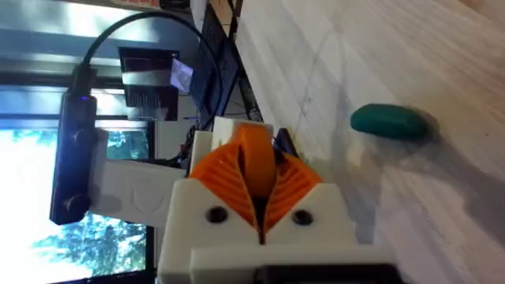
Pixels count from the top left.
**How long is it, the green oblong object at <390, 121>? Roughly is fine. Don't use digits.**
Eight centimetres

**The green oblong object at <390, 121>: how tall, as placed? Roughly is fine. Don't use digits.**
Three centimetres

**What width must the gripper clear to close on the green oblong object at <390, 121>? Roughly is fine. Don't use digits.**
Three centimetres

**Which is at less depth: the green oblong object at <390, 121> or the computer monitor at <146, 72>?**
The green oblong object

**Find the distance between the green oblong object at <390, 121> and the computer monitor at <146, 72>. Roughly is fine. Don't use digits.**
One hundred ninety-two centimetres

